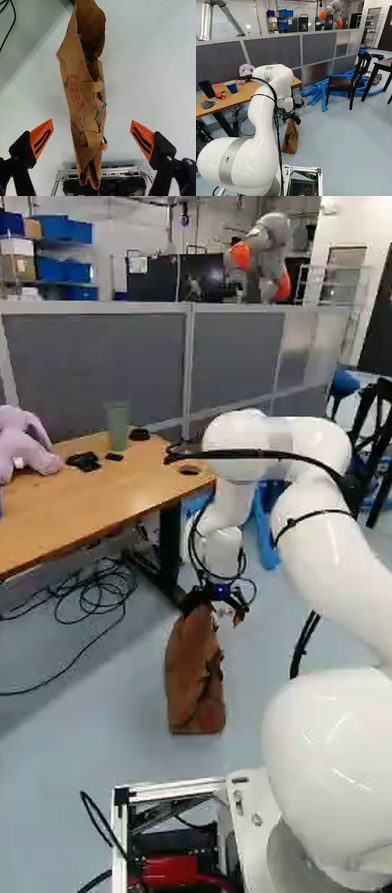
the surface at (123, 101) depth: 20.5 inches
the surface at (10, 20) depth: 15.9 inches
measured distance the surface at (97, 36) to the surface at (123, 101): 15.5 inches
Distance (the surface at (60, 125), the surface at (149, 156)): 20.3 inches
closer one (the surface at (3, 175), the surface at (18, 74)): The surface at (3, 175)
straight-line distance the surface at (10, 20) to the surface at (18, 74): 9.1 inches
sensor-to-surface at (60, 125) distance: 21.6 inches
